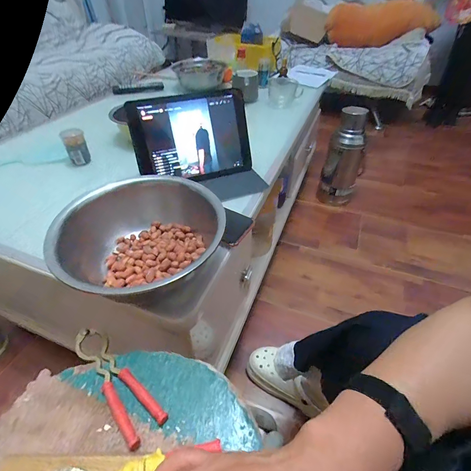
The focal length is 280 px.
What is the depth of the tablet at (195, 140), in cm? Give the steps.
Edges: (132, 145), (247, 130)
Real span across the view ≈ 24.3 cm
Span in pixels = √((247 − 132)² + (145 − 130)²) = 116 px
Distance from the camera = focal length × real span / span in pixels = 280 × 24.3 / 116 = 58.7 cm
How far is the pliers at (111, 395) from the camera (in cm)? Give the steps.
Edges: (83, 329), (159, 426)
Real span across the view ≈ 14.0 cm
Span in pixels = √((159 − 83)² + (426 − 329)²) = 123 px
Distance from the camera = focal length × real span / span in pixels = 280 × 14.0 / 123 = 31.9 cm
